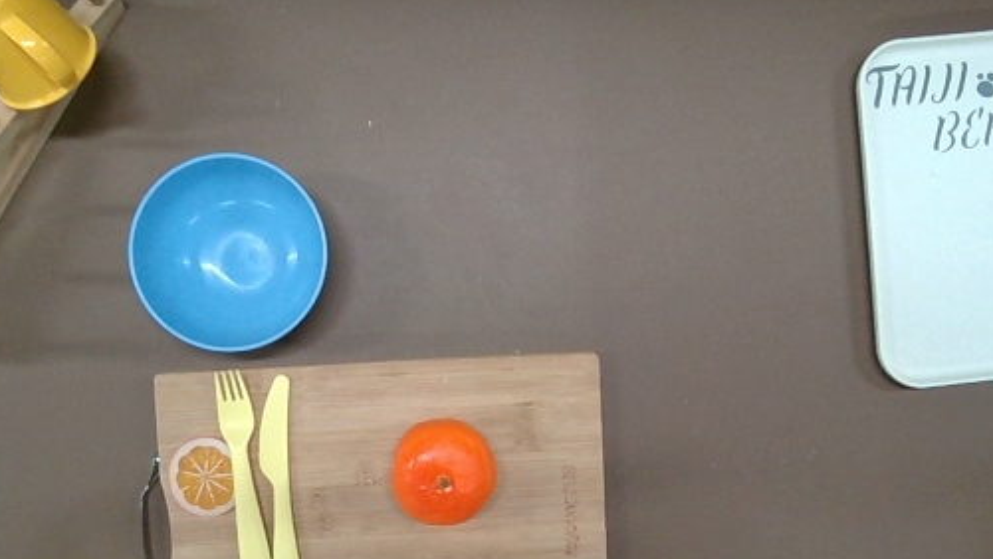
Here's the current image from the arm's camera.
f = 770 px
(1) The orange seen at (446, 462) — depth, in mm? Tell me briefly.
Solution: It's about 523mm away.
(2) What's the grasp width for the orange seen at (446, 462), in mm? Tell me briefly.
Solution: I'd say 71mm.
